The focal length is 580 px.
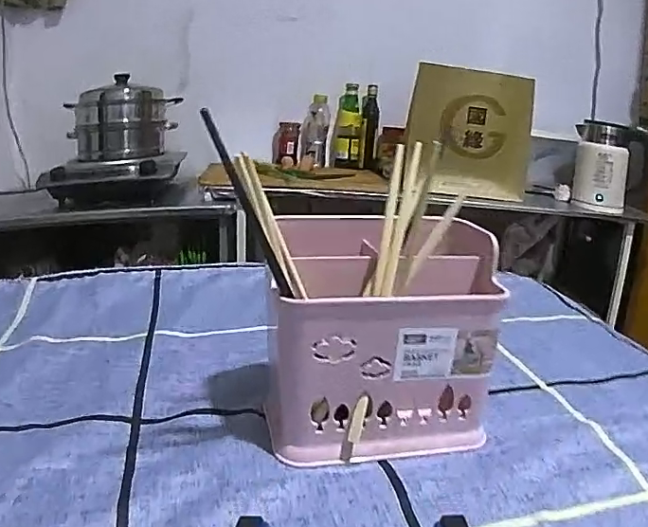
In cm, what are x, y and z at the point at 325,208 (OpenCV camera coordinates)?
(0.3, -15.7, 164.2)

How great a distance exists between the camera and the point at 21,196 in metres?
1.436

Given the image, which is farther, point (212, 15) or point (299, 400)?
point (212, 15)

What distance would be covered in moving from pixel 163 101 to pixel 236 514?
1.313 m

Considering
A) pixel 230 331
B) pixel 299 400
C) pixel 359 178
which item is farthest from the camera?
pixel 359 178

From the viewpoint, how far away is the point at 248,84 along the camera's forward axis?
66.27 inches

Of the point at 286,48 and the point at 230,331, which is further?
the point at 286,48

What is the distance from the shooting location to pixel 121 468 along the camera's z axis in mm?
332

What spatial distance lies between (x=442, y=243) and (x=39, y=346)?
1.233 ft

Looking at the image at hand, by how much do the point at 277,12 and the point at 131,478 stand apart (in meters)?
1.580

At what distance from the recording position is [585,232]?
172.4 centimetres

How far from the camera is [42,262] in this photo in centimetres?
140.1

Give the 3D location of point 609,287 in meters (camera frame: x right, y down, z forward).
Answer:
(0.802, 0.042, 1.509)

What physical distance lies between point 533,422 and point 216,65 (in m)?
1.520

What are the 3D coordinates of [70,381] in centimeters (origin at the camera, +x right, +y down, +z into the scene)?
(-21.0, 8.9, 44.1)

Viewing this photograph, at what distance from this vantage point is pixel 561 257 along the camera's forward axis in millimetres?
1738

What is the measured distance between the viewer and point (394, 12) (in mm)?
1659

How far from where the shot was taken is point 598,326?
0.616 meters

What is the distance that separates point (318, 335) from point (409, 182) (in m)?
0.117

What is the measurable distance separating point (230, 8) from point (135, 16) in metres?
0.283

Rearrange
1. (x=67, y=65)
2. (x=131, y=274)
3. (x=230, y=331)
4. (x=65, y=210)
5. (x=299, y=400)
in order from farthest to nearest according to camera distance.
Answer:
(x=67, y=65), (x=65, y=210), (x=131, y=274), (x=230, y=331), (x=299, y=400)

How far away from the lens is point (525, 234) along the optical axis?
1.625 m

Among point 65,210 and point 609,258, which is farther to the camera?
point 609,258
